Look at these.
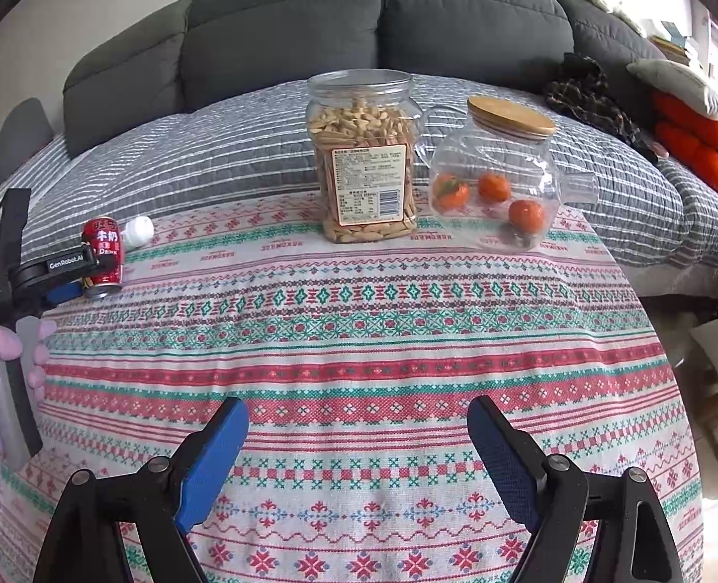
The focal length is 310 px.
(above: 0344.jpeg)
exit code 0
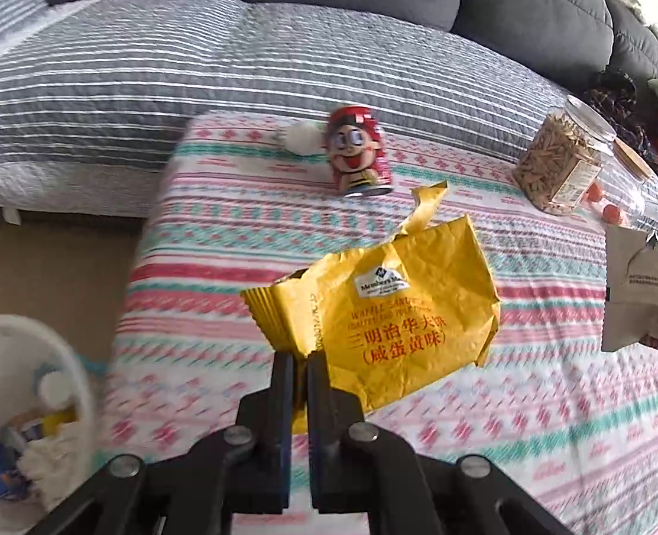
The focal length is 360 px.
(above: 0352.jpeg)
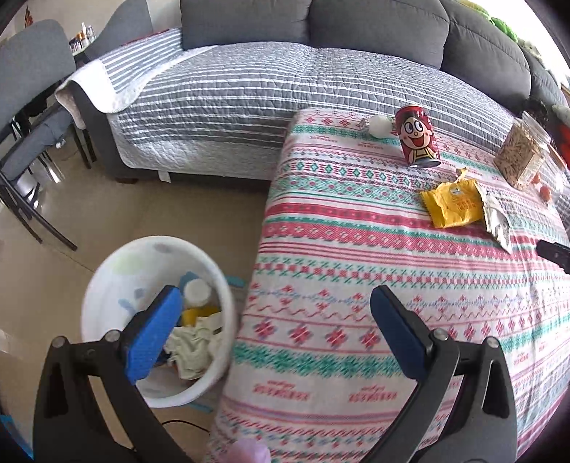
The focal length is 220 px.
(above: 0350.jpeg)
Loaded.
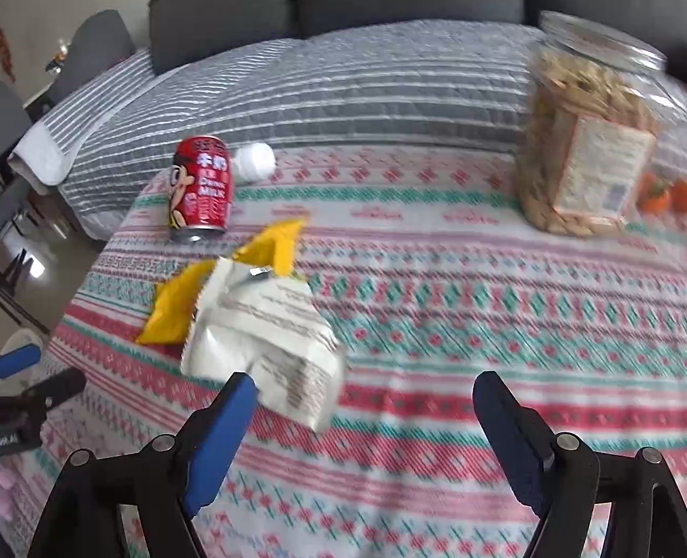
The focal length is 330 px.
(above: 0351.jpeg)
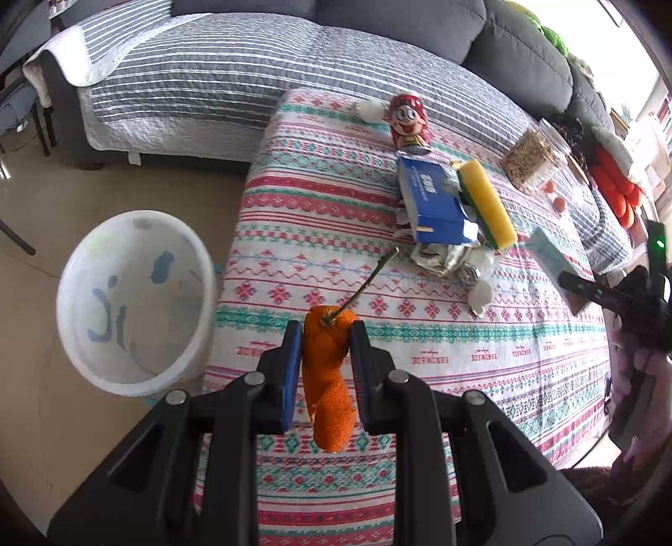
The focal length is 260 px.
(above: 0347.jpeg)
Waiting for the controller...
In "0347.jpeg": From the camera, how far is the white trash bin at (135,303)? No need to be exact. The white trash bin at (135,303) sits about 307 millimetres away.
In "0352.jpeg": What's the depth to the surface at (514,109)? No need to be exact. Maybe 489 millimetres.
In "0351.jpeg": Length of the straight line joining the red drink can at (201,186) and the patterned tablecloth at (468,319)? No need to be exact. About 216 millimetres.
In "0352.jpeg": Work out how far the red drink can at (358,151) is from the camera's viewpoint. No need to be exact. Close to 315 millimetres.
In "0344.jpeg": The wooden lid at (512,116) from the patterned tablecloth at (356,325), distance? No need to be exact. Around 214 millimetres, point to point.
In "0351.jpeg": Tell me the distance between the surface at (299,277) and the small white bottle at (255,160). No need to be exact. approx 135 millimetres
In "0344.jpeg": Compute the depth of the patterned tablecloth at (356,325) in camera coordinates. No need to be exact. It's about 225 millimetres away.
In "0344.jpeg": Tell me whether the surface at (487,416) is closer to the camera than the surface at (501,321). yes
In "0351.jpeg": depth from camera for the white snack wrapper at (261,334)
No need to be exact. 174 millimetres, roughly.
